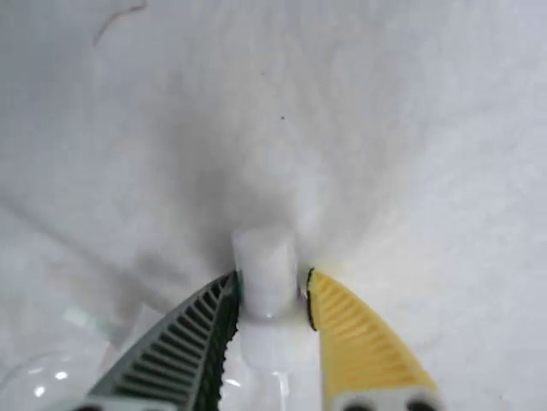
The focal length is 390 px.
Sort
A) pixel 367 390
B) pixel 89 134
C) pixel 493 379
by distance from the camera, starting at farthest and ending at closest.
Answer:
pixel 493 379
pixel 89 134
pixel 367 390

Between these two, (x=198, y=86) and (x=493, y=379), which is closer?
(x=198, y=86)

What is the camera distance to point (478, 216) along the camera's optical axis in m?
0.125

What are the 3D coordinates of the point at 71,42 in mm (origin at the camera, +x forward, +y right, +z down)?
(98, -52, -42)

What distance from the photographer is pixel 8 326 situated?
131 millimetres

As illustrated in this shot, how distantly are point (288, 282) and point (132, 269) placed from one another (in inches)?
2.01

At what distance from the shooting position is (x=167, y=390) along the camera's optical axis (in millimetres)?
81

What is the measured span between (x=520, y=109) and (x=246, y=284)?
95mm

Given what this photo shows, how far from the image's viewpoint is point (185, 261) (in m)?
0.123

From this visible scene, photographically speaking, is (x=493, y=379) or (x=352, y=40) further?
(x=493, y=379)

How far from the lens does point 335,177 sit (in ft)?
0.384

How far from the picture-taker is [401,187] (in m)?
0.120

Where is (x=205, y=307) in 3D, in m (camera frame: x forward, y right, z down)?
(0.106, -0.019, 0.028)

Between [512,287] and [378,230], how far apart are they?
56 millimetres

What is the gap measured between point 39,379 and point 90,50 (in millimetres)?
119

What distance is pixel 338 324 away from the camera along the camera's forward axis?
0.101 metres

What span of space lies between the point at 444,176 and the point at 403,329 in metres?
0.059

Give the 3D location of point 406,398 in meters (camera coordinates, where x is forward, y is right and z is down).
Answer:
(0.077, 0.026, 0.038)

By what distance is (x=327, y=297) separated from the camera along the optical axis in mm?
111

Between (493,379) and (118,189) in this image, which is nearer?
(118,189)

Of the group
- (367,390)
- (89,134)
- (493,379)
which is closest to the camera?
(367,390)

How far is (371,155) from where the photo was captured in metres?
0.115
